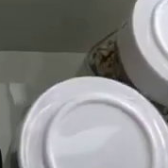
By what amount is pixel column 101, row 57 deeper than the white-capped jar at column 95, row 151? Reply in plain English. Around 43 mm deeper.
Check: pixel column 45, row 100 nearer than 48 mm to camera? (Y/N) N
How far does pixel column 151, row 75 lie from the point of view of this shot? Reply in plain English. Depth: 100 mm.
